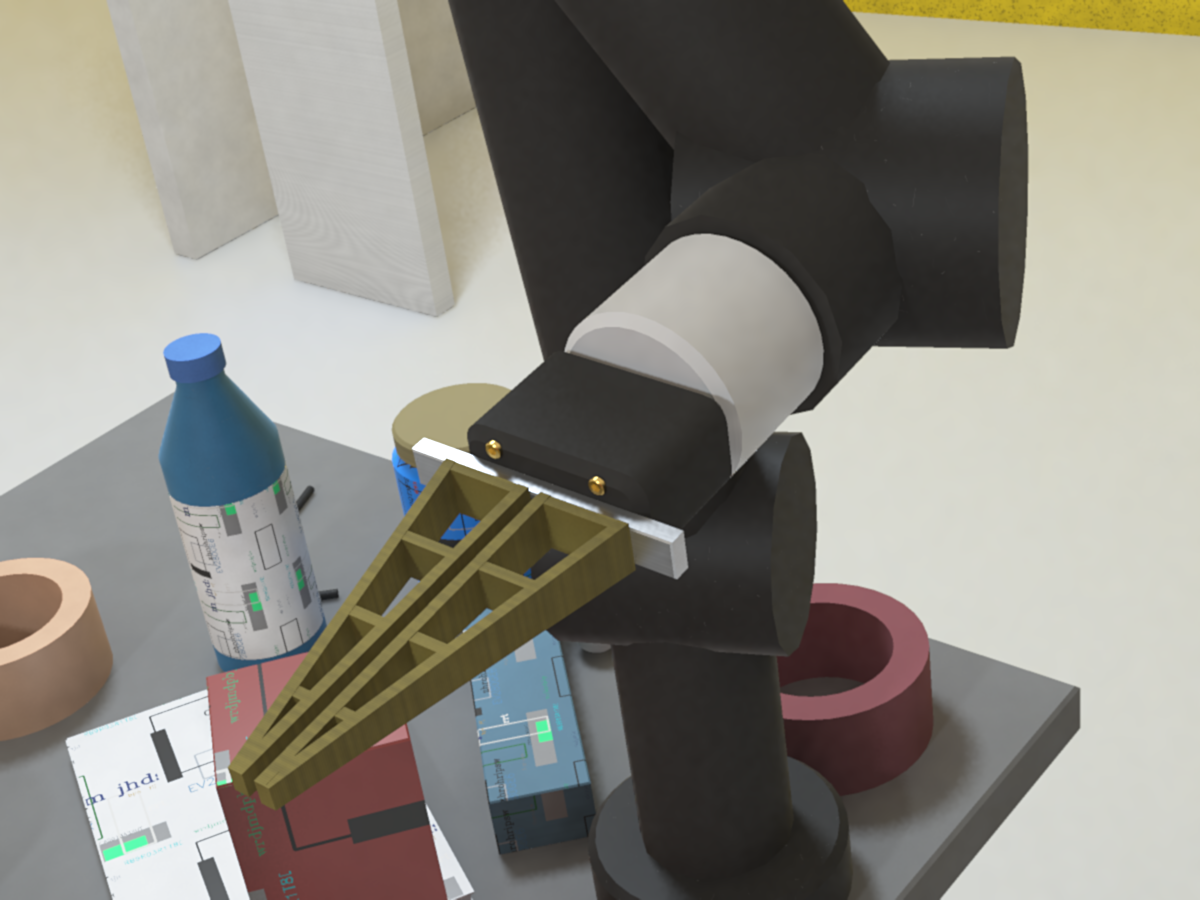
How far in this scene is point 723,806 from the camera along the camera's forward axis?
0.82 metres

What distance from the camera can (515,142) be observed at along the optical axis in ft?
2.06

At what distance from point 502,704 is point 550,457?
481 millimetres

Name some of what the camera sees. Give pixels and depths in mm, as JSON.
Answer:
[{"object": "box", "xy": [532, 748], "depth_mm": 933}]

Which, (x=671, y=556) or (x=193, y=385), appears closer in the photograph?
(x=671, y=556)

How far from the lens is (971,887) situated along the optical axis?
68.84 inches

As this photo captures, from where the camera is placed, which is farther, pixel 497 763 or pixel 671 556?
pixel 497 763

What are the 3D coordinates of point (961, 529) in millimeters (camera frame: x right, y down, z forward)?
(420, 92, 2237)

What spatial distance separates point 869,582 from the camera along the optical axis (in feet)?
7.12

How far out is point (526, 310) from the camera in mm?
2875

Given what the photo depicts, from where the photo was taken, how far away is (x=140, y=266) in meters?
3.21

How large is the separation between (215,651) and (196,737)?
0.254 feet

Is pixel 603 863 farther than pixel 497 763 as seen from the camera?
No

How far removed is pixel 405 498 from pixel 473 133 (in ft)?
8.32

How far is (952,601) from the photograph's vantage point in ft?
6.96

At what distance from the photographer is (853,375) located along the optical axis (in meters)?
2.58

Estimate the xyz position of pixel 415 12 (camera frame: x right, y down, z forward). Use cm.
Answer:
(-33.1, -78.4, 345.3)

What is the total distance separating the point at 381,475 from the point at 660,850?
45.9 cm
